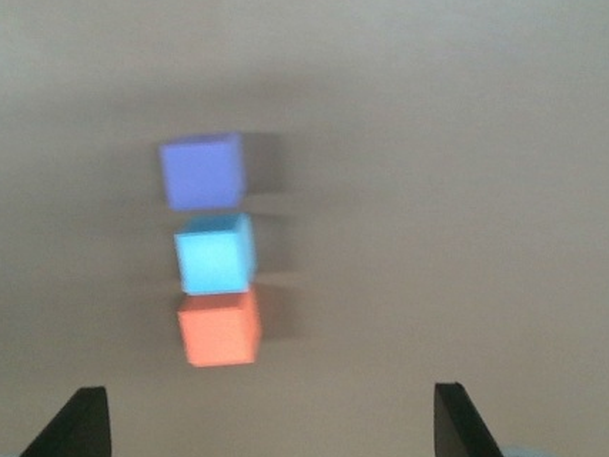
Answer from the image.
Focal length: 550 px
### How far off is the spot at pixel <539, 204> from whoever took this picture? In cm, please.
approx. 55.9 cm

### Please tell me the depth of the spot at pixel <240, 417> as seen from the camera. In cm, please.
approx. 67.4 cm

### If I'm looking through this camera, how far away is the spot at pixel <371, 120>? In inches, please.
approx. 21.3 in

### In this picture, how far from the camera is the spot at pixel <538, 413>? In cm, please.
approx. 64.5 cm

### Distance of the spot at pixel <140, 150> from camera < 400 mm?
no

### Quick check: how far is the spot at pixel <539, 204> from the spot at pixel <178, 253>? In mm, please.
approx. 382 mm

